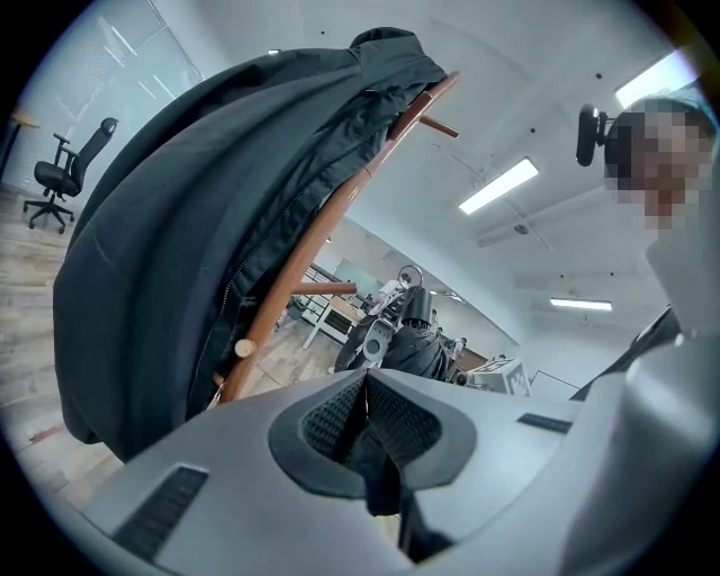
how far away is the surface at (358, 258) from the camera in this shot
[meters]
4.05 m.

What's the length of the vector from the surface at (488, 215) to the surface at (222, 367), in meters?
3.83 m.

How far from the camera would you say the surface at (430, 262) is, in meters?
3.39 m.

